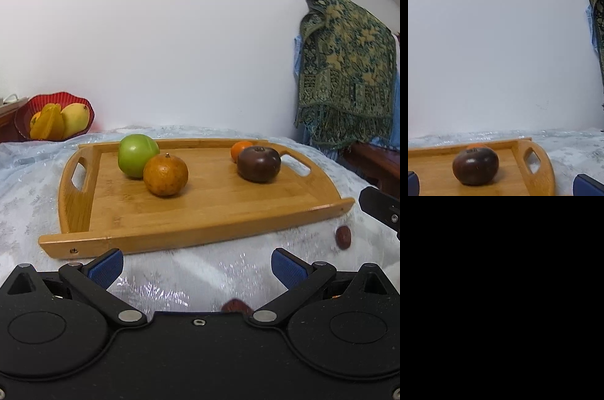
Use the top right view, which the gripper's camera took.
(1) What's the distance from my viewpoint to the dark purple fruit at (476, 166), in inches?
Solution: roughly 12.6 in
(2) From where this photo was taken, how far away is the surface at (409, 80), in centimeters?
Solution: roughly 78.4 cm
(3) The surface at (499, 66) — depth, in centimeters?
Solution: roughly 79.4 cm
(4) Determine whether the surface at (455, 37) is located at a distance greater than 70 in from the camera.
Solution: no
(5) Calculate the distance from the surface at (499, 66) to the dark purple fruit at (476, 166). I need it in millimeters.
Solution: roughly 511 mm
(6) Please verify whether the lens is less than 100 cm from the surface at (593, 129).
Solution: yes
